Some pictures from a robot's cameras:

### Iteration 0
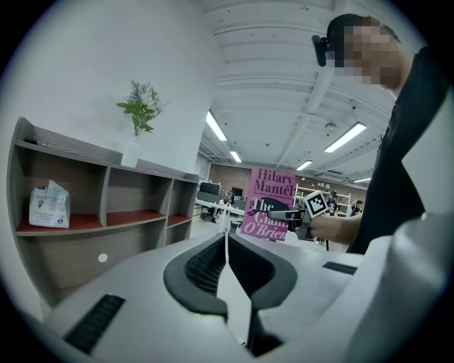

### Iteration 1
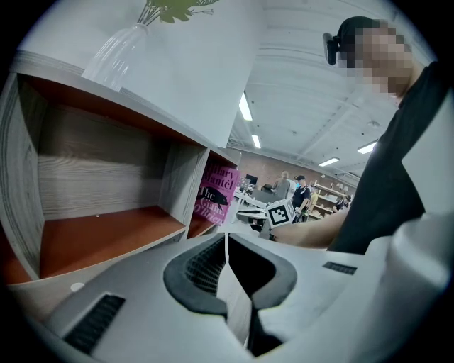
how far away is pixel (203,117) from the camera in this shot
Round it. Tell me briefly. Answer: Pixel (203,117) sits 0.3 m from the camera.
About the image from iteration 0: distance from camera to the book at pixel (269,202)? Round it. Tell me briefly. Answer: Looking through the camera, the book at pixel (269,202) is about 0.4 m away.
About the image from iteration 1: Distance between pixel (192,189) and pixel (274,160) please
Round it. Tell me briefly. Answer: Pixel (274,160) lies at a distance from pixel (192,189) of about 4.5 m.
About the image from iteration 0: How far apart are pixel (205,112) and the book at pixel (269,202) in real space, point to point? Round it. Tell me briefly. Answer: The real-world distance between pixel (205,112) and the book at pixel (269,202) is approximately 0.9 m.
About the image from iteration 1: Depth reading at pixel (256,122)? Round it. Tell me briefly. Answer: The range from the camera to pixel (256,122) is 2.9 m.
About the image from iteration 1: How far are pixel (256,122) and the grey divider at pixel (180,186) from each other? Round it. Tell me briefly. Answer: distance from pixel (256,122) to the grey divider at pixel (180,186) is roughly 3.3 m
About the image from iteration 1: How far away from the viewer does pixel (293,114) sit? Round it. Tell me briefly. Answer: From the lens, pixel (293,114) is about 1.9 m away.
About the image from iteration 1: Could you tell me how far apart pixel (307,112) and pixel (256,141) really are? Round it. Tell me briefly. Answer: The vector from pixel (307,112) to pixel (256,141) has a length of 2.0 m.
